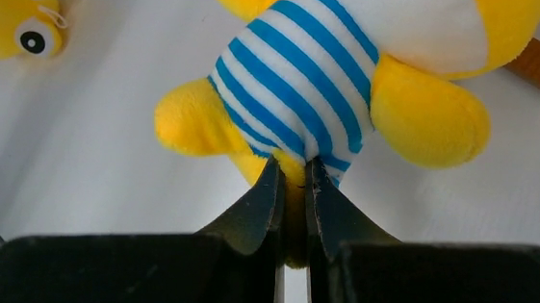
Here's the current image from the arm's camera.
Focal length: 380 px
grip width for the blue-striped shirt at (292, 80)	2.3 in.
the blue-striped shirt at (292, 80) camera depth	5.1 in.
